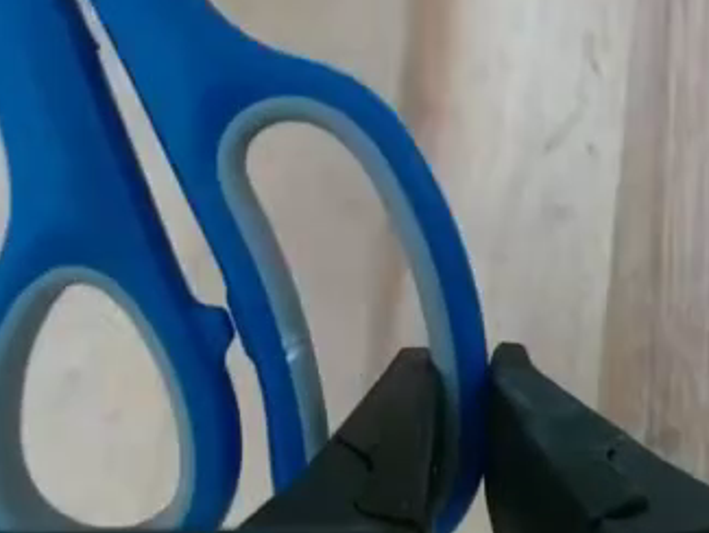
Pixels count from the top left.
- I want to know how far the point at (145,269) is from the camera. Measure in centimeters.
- about 9 cm
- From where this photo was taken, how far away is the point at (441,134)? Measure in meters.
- about 0.14 m
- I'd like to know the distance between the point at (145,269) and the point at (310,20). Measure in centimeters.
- about 8 cm
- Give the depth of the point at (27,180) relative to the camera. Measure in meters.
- about 0.09 m
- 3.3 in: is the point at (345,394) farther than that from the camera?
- yep
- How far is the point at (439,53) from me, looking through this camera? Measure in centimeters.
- about 14 cm
